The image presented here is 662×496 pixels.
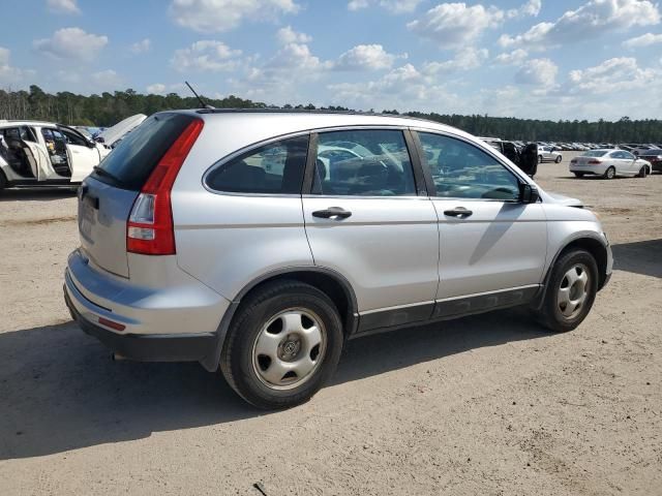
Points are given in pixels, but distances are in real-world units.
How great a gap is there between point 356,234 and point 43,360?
8.30 feet

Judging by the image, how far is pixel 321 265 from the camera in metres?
3.44

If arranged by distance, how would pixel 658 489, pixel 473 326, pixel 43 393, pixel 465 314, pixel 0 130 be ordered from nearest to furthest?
pixel 658 489 < pixel 43 393 < pixel 465 314 < pixel 473 326 < pixel 0 130

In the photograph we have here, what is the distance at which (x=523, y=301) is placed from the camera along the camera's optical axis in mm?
4711

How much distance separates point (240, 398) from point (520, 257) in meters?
2.47

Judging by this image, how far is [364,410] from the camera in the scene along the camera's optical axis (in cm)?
357

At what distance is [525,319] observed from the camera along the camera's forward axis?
5.42 meters

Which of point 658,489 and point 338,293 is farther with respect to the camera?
point 338,293

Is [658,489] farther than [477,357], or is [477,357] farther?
[477,357]

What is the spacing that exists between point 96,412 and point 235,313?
1.10 metres

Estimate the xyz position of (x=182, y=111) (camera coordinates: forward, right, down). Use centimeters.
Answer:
(358, -95, -87)

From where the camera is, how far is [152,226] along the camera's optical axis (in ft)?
9.80

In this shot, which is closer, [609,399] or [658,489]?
[658,489]

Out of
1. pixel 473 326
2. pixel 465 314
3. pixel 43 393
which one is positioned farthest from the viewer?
pixel 473 326

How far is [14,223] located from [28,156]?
3.59 meters

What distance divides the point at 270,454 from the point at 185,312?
35.4 inches

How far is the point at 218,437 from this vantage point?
3215 mm

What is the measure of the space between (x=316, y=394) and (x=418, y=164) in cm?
176

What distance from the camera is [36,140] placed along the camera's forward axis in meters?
13.3

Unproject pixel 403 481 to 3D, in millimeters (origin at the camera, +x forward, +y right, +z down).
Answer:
(2855, 370, 1185)

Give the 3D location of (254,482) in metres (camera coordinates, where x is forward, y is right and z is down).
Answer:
(2.82, -0.38, 1.17)

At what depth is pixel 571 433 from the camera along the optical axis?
11.0ft

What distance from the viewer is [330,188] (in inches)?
141
